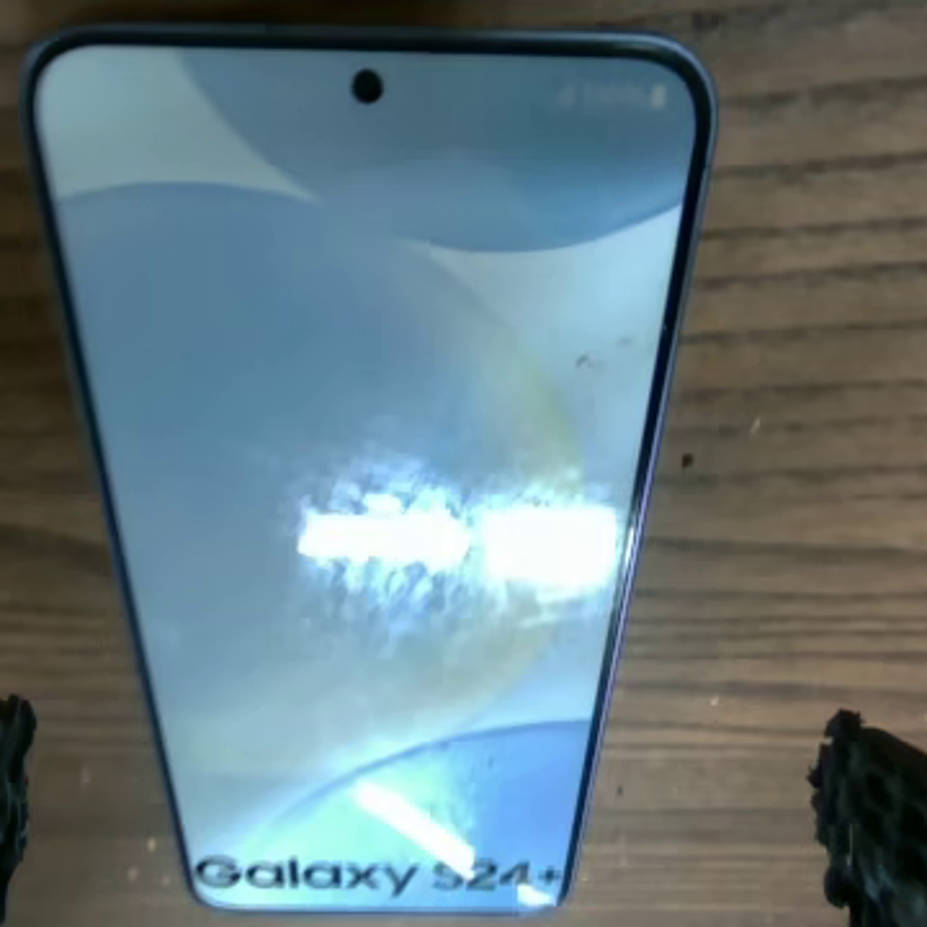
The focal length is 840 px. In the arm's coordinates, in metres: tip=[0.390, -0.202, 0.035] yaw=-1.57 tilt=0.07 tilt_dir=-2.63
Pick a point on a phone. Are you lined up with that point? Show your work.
Phone: pixel (374, 215)
Spot straight below the gripper: (420, 601)
Gap right in the image ≈ -0.005 m
Gap up in the image ≈ 0.055 m
Image right, in the arm's axes = (cos(yaw), sin(yaw)) = (cos(-1.57), sin(-1.57)) = (0.001, -1.000)
Image up, in the arm's axes = (-sin(yaw), cos(yaw)) = (1.000, 0.001)
Move = gap right · image right + gap up · image up = -0.005 · (0.001, -1.000) + 0.055 · (1.000, 0.001) = (0.055, 0.005) m
New position = tip + move = (0.390, -0.202) + (0.055, 0.005) = (0.445, -0.197) m
Distance to move = √(0.055² + 0.005²) = 0.055 m
Lined up (within 0.02 m)? 0.055 ≥ 0.02, so no
